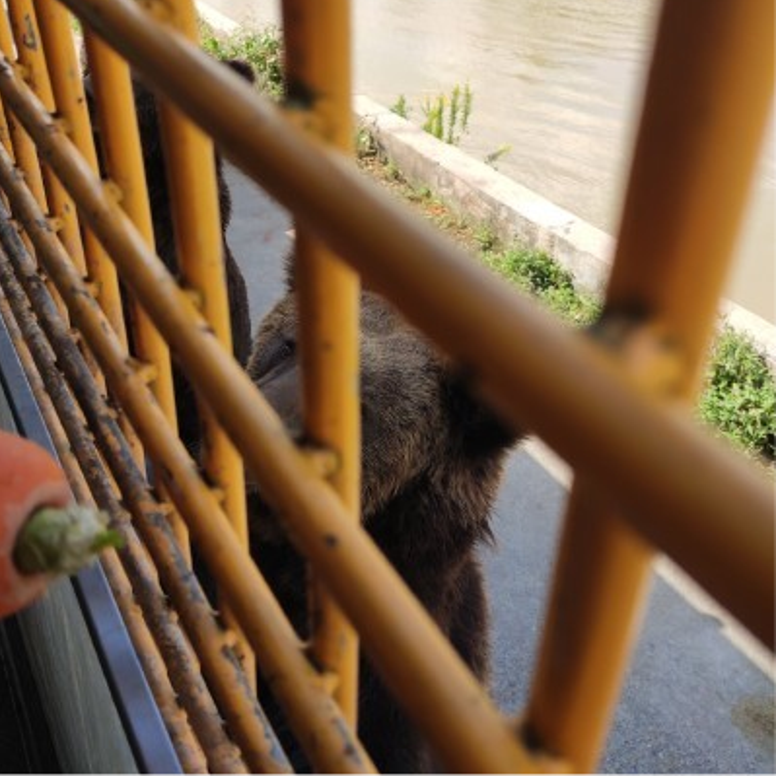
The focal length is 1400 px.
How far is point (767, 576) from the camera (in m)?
3.065
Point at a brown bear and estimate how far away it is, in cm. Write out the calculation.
Pixel: (168, 222)
Edge pixels: (137, 82), (242, 362)
Apparent size = √((242 − 137)² + (362 − 82)²) = 299 px
Real size ≈ 90.0 cm
Depth = focal length × real size / apparent size = 1400 × 90.0 / 299 = 421.4 cm
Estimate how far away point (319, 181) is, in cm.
315.6
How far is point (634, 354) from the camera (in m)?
3.101
